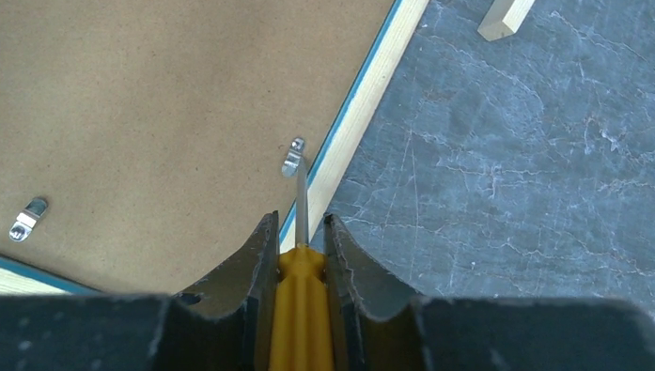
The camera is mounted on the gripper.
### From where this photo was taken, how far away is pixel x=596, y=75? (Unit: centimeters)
29.9 centimeters.

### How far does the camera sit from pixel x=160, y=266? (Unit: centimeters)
20.7 centimeters.

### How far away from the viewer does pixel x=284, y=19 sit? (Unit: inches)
8.4 inches.

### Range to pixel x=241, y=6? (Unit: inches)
8.1 inches.

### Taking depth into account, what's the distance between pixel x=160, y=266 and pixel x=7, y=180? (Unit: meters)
0.081 meters.

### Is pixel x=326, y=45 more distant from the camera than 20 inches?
Nope.

